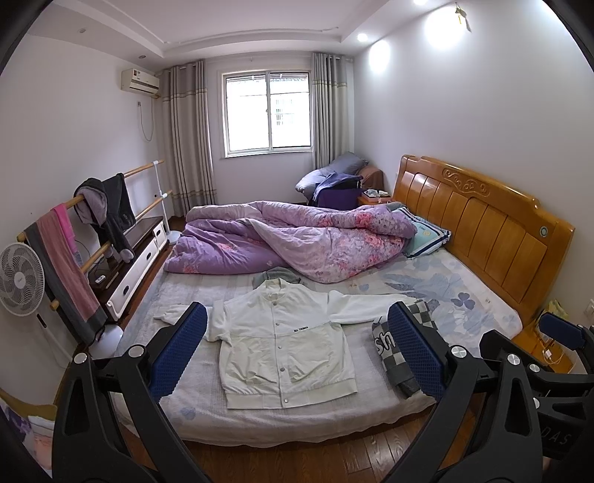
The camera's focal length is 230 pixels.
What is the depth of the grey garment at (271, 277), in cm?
127.5
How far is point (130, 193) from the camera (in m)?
2.21
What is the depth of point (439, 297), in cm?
102.0
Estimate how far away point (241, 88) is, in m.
2.94
